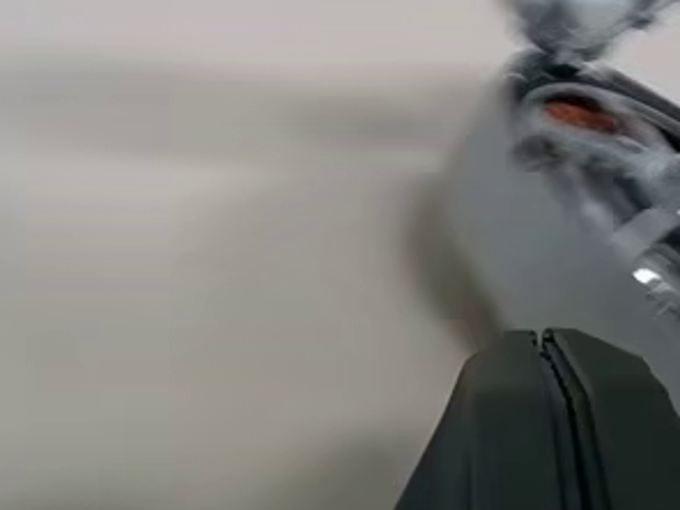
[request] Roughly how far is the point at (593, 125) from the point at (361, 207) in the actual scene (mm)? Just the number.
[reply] 56
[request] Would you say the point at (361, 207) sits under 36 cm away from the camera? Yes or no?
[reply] yes
